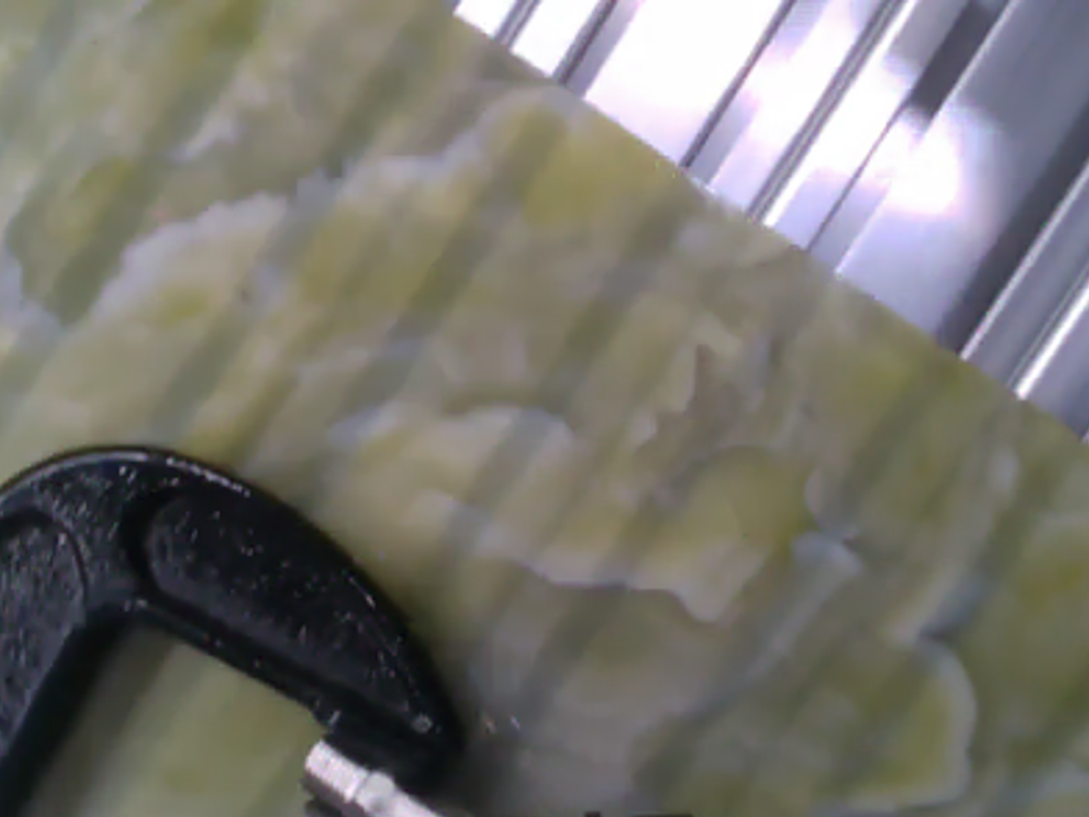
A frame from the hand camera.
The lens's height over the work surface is 33 cm.
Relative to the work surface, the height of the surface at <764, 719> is 0 cm.
